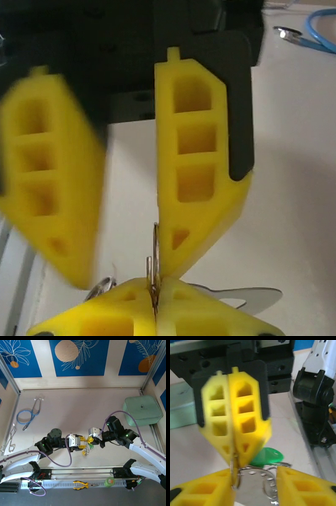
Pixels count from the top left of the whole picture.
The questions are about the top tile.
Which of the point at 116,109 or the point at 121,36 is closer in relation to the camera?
the point at 121,36

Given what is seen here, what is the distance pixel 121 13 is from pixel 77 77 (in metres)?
0.025

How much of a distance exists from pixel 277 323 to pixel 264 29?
0.822 ft

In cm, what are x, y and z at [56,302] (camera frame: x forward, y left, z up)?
(27.8, 9.7, -11.7)

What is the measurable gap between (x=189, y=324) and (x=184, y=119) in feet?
0.170

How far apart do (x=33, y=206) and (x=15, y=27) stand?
0.059 m

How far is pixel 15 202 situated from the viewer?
9.3cm

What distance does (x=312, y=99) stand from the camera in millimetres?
464

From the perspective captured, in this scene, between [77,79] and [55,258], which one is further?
[77,79]

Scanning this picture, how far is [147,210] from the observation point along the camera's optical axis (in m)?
0.340

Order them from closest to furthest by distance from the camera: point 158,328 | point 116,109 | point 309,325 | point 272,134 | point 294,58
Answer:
point 158,328, point 116,109, point 309,325, point 272,134, point 294,58

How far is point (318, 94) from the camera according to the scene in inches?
18.53

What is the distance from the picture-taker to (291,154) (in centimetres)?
40.1

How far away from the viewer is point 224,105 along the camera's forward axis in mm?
92

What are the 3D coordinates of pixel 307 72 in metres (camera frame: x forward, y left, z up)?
(0.498, -0.204, 0.139)

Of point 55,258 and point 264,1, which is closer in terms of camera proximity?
point 55,258

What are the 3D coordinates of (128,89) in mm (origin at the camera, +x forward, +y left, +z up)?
(136, 16, 32)

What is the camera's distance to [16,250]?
0.303m

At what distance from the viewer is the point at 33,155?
0.098 m

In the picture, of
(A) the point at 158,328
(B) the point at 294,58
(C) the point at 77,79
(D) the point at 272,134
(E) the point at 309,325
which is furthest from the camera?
(B) the point at 294,58

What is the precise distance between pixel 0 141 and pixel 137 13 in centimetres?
5.9

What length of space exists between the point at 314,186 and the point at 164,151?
0.328 metres

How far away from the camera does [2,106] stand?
9.6 centimetres
